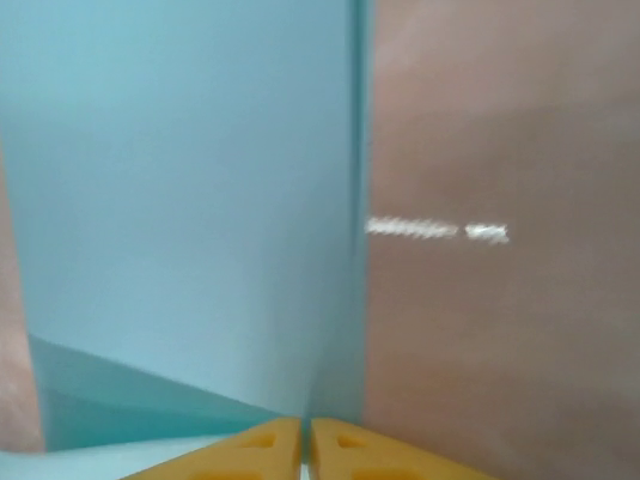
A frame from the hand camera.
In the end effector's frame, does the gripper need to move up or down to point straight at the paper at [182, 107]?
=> It's up in the gripper's frame.
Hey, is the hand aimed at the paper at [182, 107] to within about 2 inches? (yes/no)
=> no
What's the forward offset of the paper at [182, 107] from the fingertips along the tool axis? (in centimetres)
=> I'd say 3.2 centimetres.
